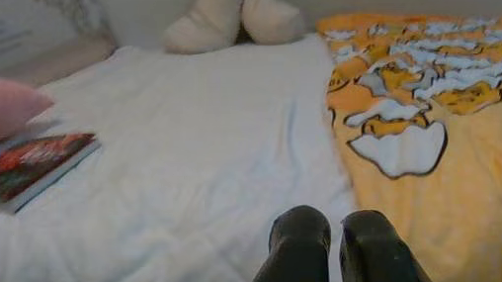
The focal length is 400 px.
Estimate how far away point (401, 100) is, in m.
0.659
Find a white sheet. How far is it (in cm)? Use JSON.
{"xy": [139, 251], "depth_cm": 43.3}
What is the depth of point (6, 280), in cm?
43.2
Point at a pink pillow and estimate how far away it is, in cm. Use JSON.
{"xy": [10, 103], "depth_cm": 67.2}
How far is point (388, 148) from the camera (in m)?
0.505
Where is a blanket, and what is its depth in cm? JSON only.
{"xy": [473, 124], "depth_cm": 53.4}
